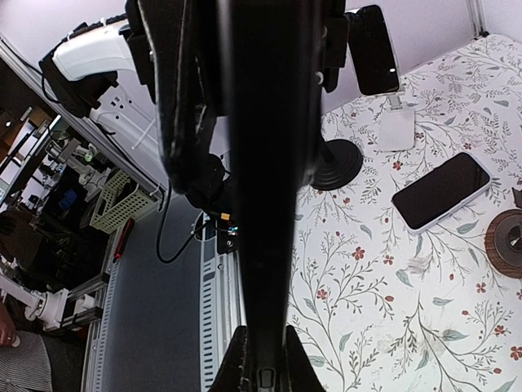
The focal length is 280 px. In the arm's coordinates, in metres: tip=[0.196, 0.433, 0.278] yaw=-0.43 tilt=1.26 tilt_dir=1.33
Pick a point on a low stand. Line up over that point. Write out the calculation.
Low stand: at (339, 165)
Where the gripper would land: (382, 374)
Error right in the picture ≈ 0.014 m (as if seen from straight overhead; perspective puts the point's pixel left of the landing spot)
Error up in the picture ≈ 0.337 m
Picture right, in the arm's axes = (cos(yaw), sin(yaw)) = (cos(-0.43), sin(-0.43)) = (0.909, -0.417)
Picture up, in the arm's axes = (-sin(yaw), cos(yaw)) = (0.417, 0.909)
Move = error right · picture right + error up · picture up = 0.014 · (0.909, -0.417) + 0.337 · (0.417, 0.909) = (0.153, 0.300) m
Goal = tip + move = (0.196, 0.433) + (0.153, 0.300) = (0.349, 0.733) m
Distance to move = √(0.153² + 0.300²) = 0.337 m
Lined up already (within 0.02 m)? 0.337 ≥ 0.02, so no
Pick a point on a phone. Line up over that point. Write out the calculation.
Phone: at (432, 198)
Where the gripper would land: (382, 374)
Error right in the picture ≈ 0.129 m
Error up in the picture ≈ 0.202 m
Picture right, in the arm's axes = (cos(yaw), sin(yaw)) = (cos(-0.43), sin(-0.43)) = (0.909, -0.417)
Picture up, in the arm's axes = (-sin(yaw), cos(yaw)) = (0.417, 0.909)
Move = error right · picture right + error up · picture up = 0.129 · (0.909, -0.417) + 0.202 · (0.417, 0.909) = (0.201, 0.130) m
Goal = tip + move = (0.196, 0.433) + (0.201, 0.130) = (0.397, 0.563) m
Distance to move = √(0.201² + 0.130²) = 0.239 m
Lined up already (within 0.02 m)? 0.239 ≥ 0.02, so no
